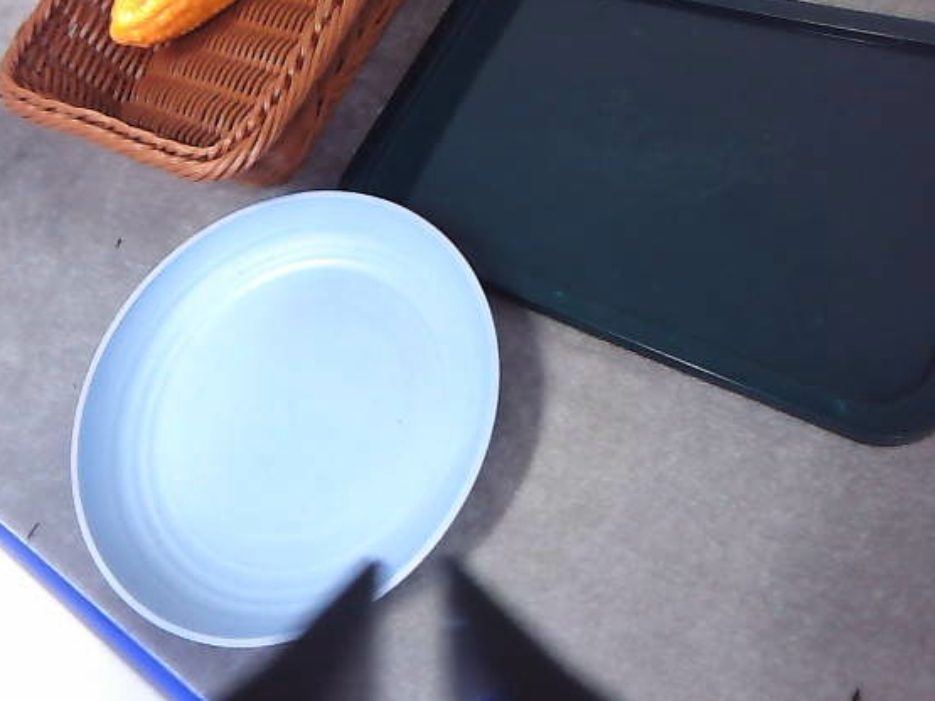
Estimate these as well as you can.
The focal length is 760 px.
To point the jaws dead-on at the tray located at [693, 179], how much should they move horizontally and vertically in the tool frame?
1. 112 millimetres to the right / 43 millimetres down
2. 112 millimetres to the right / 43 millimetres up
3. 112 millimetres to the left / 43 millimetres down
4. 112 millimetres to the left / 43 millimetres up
2
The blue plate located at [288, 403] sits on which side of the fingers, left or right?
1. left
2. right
1
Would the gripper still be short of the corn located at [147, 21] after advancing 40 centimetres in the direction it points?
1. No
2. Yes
1
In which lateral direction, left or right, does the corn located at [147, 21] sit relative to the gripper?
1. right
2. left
2
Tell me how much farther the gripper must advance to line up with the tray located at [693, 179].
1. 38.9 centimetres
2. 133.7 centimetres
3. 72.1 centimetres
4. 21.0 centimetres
4
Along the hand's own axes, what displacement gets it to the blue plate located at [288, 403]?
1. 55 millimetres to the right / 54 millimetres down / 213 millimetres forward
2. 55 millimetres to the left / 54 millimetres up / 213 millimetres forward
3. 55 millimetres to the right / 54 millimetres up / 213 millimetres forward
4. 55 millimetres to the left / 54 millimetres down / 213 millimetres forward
4
